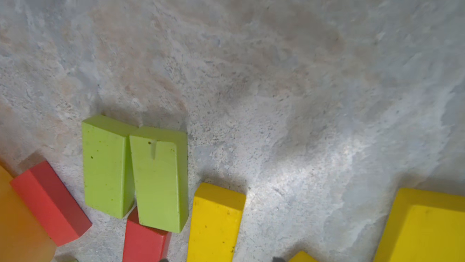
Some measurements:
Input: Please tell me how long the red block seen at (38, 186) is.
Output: 59 mm
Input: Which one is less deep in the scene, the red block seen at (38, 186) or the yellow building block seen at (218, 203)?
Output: the yellow building block
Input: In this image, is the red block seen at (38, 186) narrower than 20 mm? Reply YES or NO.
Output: NO
